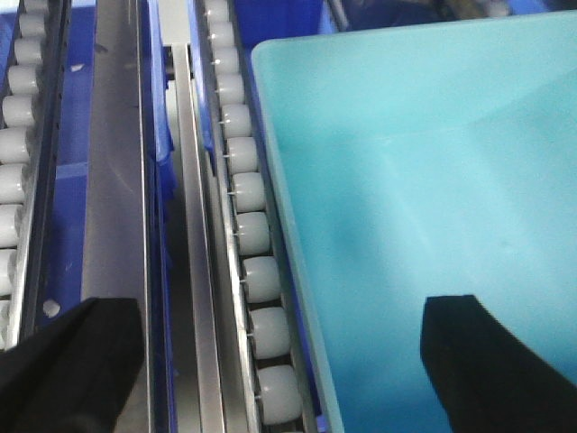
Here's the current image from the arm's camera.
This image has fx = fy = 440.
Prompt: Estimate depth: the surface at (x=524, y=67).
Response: 30.9 cm

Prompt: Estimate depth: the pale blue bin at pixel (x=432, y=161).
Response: 34.0 cm

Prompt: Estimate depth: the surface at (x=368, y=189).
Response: 32.4 cm

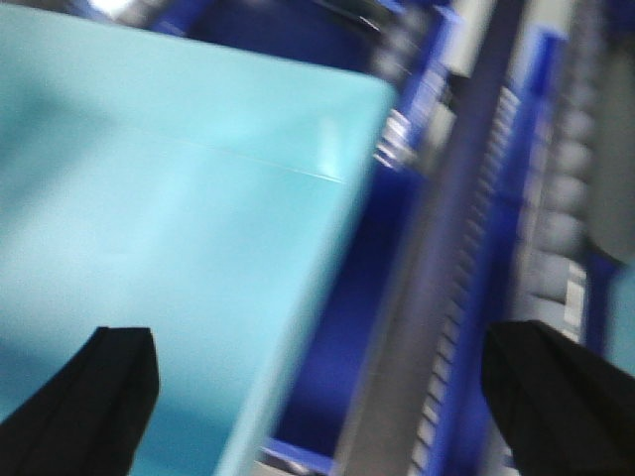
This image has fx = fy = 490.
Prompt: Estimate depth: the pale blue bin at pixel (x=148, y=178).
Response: 35.6 cm

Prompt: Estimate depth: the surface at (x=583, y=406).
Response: 8.2 cm

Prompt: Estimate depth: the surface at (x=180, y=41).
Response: 30.1 cm

